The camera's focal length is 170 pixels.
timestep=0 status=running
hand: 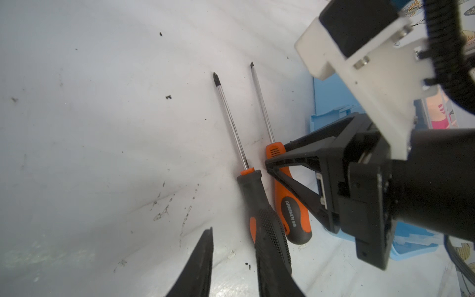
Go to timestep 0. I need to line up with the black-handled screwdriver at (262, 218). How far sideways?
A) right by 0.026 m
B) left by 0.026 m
A
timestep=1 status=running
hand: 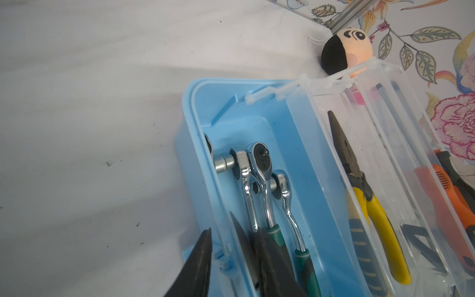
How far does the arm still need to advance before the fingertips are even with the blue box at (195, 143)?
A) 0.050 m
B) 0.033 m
B
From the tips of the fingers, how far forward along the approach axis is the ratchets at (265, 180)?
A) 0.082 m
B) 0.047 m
A
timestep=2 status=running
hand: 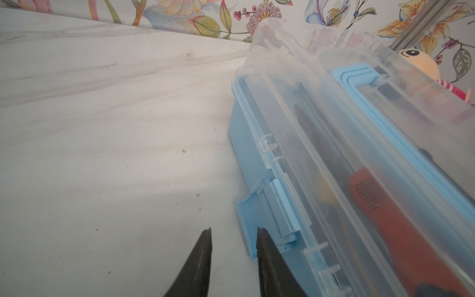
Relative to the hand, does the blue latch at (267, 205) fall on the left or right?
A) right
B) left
A
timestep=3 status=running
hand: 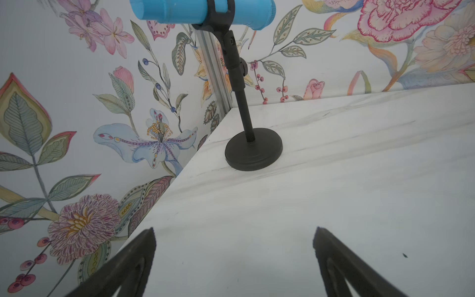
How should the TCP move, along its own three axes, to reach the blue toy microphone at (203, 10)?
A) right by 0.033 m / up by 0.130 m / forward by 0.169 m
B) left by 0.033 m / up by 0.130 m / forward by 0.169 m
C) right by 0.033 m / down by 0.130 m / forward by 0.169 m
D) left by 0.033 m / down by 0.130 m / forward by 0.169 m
B
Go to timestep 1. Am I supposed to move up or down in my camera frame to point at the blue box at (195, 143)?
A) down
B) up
B
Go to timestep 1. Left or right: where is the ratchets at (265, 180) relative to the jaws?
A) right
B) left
A
